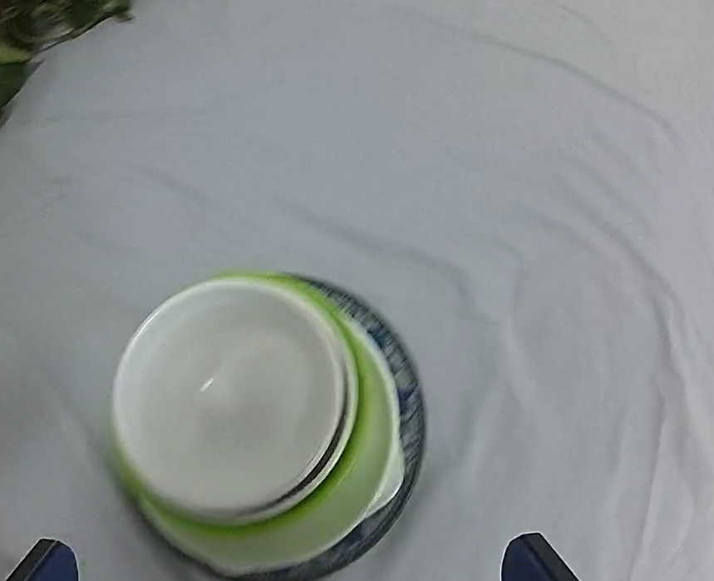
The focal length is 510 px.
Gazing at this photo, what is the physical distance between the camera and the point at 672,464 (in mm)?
213

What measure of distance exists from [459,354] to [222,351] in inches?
4.65

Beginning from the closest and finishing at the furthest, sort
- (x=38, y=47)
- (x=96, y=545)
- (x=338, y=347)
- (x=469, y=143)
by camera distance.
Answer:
(x=338, y=347) → (x=96, y=545) → (x=469, y=143) → (x=38, y=47)

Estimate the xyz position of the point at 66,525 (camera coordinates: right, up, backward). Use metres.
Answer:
(-0.167, -0.132, -0.239)

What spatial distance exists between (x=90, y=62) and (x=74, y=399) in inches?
12.93

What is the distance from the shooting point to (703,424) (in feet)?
0.715

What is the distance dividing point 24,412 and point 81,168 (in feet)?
0.617

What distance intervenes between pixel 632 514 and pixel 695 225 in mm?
171

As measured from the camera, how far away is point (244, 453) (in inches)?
6.97

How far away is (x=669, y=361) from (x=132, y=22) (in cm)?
51.4

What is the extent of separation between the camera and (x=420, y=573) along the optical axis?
0.692ft

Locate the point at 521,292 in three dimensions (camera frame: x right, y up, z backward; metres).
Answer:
(0.086, 0.001, -0.259)

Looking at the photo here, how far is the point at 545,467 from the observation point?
223mm

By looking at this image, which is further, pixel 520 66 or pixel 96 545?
pixel 520 66

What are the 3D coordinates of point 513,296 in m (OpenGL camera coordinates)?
(0.081, -0.001, -0.259)

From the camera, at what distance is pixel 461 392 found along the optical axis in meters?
0.243

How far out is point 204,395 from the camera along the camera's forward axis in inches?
7.44

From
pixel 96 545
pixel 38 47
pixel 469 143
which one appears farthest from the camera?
pixel 38 47

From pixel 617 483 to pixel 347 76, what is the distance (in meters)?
0.296

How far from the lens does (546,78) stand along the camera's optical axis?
0.315 m

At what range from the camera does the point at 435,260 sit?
272 millimetres

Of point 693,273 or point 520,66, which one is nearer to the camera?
point 693,273

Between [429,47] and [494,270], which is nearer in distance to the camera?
[494,270]
